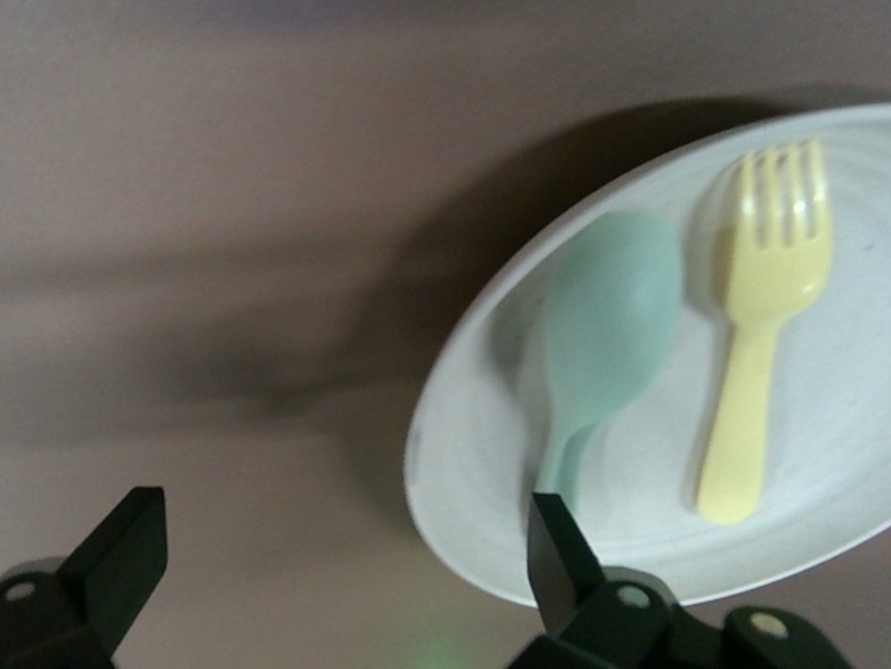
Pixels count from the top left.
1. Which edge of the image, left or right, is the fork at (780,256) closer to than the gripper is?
right
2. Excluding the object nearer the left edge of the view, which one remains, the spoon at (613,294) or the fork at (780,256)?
the fork
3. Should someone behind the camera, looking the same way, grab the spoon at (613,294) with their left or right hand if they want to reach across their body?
left
